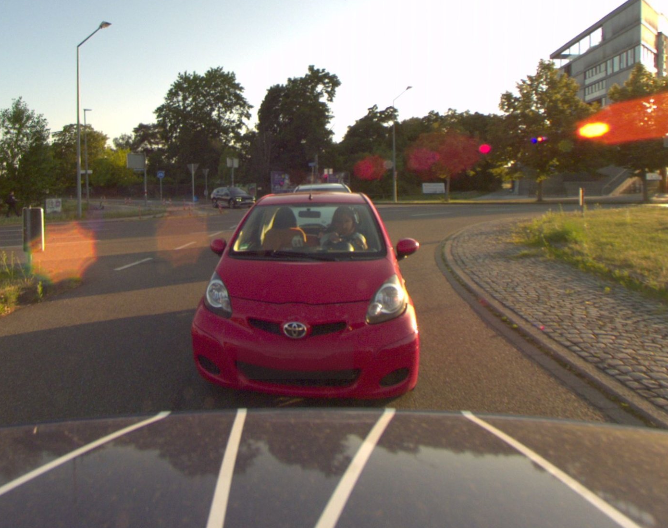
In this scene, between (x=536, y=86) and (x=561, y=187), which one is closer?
(x=536, y=86)

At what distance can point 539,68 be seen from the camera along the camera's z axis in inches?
1723

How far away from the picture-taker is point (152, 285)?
23.5 ft

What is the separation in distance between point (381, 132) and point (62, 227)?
60.6 metres

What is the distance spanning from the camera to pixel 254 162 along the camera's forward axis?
54766 mm

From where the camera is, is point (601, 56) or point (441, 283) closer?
point (441, 283)

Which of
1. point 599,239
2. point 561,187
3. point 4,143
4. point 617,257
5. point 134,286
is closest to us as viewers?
point 134,286

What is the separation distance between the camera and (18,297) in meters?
5.62

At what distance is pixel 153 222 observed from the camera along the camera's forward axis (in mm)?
20782

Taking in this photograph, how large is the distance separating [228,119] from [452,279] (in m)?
64.3

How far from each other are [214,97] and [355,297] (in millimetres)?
61980

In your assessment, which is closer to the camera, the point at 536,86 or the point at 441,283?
the point at 441,283

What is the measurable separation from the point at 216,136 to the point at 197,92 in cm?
1049

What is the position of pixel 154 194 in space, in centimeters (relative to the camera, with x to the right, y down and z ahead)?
(-2789, -1039, 6290)

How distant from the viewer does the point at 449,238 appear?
45.1ft

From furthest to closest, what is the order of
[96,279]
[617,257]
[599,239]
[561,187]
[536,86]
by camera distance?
[561,187] > [536,86] > [599,239] > [617,257] > [96,279]

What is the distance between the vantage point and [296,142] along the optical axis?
160 ft

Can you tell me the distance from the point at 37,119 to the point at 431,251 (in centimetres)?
2739

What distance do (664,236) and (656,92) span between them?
3997cm

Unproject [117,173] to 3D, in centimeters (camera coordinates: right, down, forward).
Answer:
(-3700, -1476, 6748)

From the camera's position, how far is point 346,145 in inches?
2541

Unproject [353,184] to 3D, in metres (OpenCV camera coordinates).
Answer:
(2.14, -10.49, 58.55)

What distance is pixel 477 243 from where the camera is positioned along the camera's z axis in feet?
39.9
